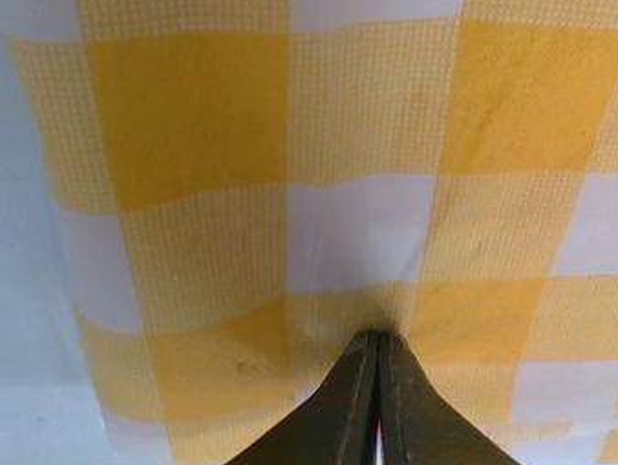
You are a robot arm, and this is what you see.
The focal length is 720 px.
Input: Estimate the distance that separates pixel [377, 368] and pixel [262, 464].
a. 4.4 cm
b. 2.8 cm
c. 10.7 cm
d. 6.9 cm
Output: a. 4.4 cm
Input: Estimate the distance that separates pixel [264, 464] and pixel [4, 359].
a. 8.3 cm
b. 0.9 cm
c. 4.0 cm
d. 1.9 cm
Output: a. 8.3 cm
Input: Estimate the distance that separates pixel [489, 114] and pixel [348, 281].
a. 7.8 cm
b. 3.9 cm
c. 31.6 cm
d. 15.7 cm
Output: b. 3.9 cm
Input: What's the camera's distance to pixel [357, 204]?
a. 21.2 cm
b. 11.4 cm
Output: b. 11.4 cm
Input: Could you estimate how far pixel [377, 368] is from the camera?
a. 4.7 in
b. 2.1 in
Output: a. 4.7 in
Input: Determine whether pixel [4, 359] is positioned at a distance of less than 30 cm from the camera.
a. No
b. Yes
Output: b. Yes
